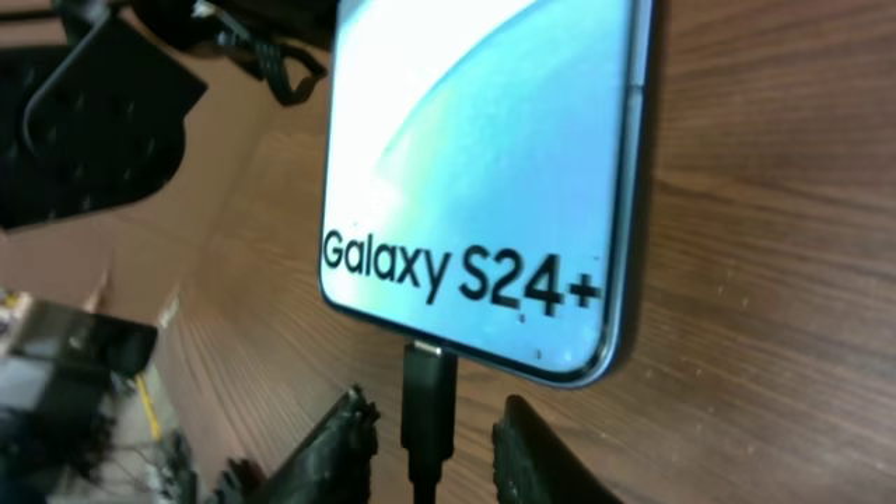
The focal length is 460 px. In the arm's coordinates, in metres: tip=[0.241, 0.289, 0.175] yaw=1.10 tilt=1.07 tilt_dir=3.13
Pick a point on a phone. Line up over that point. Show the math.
Phone: pixel (486, 149)
Going straight down, the gripper lands at: (442, 416)
Gap right in the image ≈ 0.032 m
Gap up in the image ≈ 0.036 m
Image right, in the arm's axes = (cos(yaw), sin(yaw)) = (cos(1.10), sin(1.10)) = (0.454, 0.891)
Image up, in the arm's axes = (-sin(yaw), cos(yaw)) = (-0.891, 0.454)
Move = gap right · image right + gap up · image up = 0.032 · (0.454, 0.891) + 0.036 · (-0.891, 0.454) = (-0.018, 0.045) m
Target = tip + move = (0.241, 0.289) + (-0.018, 0.045) = (0.223, 0.334) m
Distance to move = √((-0.018)² + 0.045²) = 0.048 m
Lined up before moving (within 0.02 m)? 0.048 ≥ 0.02, so no
